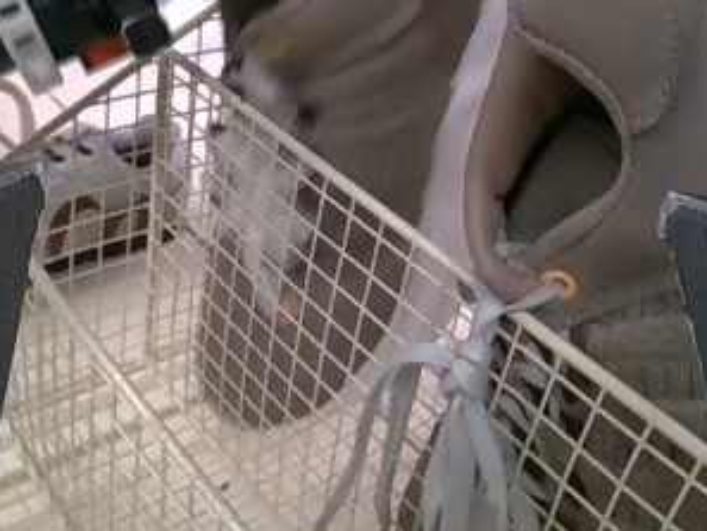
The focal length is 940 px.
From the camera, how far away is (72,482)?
38.8 cm

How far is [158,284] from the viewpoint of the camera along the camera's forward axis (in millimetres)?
465

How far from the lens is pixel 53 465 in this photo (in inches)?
15.50

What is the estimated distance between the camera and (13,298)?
0.091 metres

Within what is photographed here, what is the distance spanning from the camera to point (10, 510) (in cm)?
37.8

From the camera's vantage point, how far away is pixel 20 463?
1.293ft

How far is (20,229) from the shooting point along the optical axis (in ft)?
0.305
